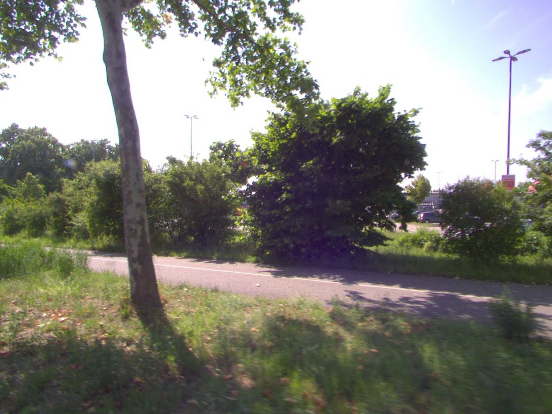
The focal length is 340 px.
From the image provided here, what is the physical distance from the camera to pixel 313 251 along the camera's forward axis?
9.78 m

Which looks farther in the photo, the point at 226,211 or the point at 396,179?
the point at 226,211

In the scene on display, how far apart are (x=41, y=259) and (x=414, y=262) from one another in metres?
10.6

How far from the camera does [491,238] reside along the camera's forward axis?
9076mm

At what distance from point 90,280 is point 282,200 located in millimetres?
5174

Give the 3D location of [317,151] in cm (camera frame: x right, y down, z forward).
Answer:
(125, -159, 1012)

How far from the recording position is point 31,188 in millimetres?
40440

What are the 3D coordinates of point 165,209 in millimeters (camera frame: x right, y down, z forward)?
(-5002, 136, 15407)

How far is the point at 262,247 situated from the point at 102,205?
951cm

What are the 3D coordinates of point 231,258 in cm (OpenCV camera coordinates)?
(-150, 168, 1138)

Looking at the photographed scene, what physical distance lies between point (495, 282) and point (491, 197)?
8.08 feet

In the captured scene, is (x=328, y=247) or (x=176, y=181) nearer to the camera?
(x=328, y=247)

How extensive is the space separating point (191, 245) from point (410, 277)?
8.99 metres

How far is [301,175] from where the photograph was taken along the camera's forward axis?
10.3 m

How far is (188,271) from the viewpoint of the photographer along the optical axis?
9.09 metres

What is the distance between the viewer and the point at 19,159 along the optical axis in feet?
244

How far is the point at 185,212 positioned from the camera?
15.1m

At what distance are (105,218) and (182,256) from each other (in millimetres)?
5374

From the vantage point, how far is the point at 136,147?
4618 mm

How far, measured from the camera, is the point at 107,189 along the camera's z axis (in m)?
15.4

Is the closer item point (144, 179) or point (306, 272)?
point (144, 179)

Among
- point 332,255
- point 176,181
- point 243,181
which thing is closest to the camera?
point 332,255

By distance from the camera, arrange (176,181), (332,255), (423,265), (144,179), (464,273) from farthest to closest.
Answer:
(176,181)
(332,255)
(423,265)
(464,273)
(144,179)
